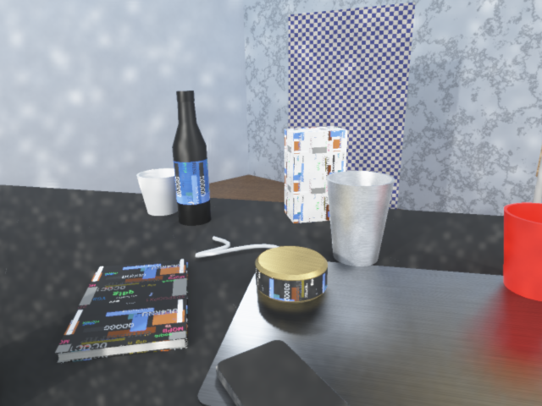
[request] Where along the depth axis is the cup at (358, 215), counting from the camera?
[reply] 18.7 in
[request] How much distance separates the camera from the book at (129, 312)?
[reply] 15.1 in
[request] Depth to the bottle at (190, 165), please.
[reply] 24.8 in
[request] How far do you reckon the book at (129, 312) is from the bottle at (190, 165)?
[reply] 12.0 in
